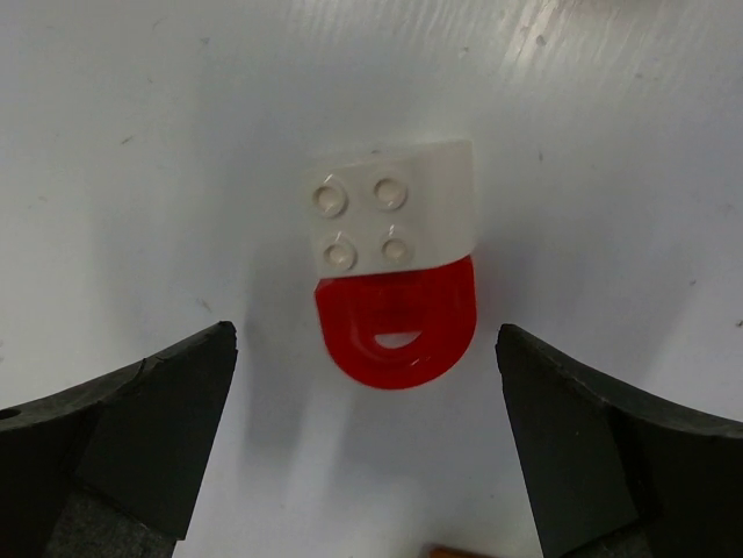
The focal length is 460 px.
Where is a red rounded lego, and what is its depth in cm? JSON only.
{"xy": [397, 324], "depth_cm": 14.0}
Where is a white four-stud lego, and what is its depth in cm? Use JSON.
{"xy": [388, 209], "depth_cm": 12.2}
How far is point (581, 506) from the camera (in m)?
0.086
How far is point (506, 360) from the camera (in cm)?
13.9
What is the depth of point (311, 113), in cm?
13.3
